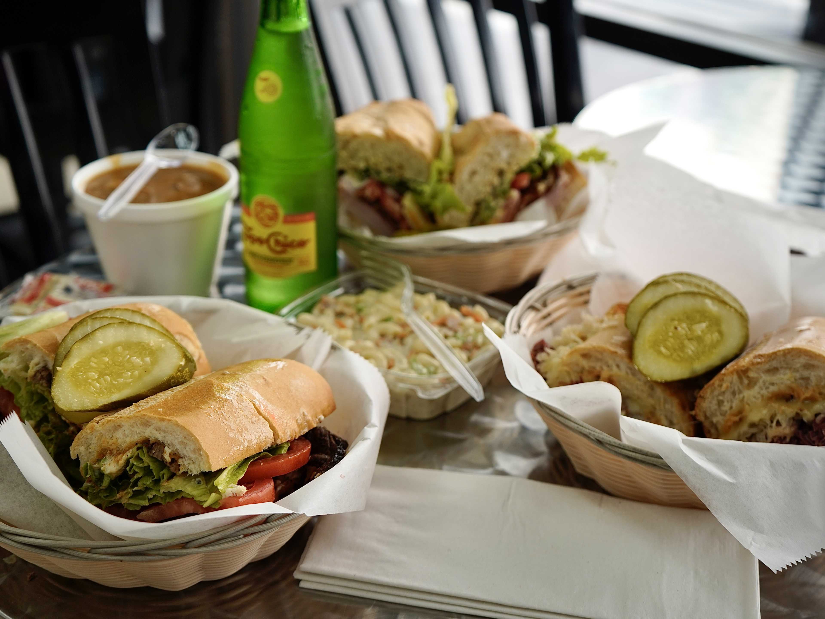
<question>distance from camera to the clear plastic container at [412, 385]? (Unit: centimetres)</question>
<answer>Maybe 70 cm.</answer>
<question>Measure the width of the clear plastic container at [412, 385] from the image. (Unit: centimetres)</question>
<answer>It measures about 12 cm.</answer>
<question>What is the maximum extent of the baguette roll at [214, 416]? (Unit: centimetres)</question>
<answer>Approximately 13 cm.</answer>
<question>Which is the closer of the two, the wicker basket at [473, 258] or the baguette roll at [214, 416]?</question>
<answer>The baguette roll is the nearer one.</answer>
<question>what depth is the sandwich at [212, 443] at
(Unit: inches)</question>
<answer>The camera is 22 in from the sandwich at [212, 443].</answer>
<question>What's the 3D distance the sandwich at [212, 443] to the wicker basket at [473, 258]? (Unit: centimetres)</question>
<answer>29 cm or so.</answer>
